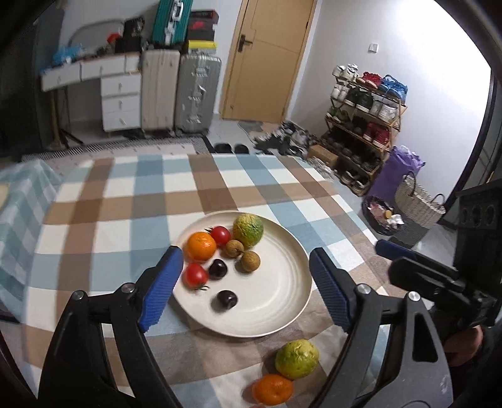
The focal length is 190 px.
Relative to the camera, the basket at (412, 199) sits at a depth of 74 cm.
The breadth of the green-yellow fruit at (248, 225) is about 5 cm.
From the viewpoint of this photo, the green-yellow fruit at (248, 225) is 27 cm away.
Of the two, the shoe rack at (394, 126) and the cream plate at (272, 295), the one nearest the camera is the cream plate.
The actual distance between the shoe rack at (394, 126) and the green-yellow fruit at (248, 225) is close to 155 cm.
